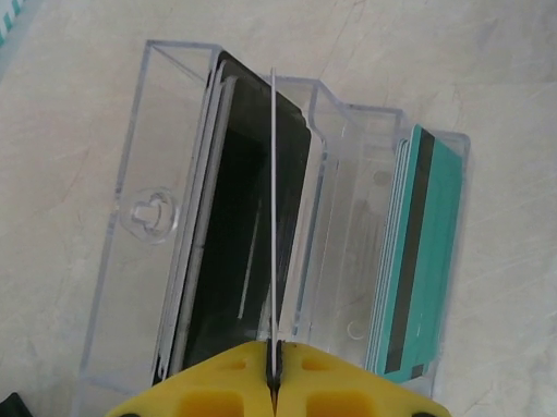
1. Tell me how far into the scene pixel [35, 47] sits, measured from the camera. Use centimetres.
26.8 cm
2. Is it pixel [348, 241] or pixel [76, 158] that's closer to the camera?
Pixel [348, 241]
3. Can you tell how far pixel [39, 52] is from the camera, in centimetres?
26.7 cm
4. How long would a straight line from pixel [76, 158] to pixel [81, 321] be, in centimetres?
9.4 cm
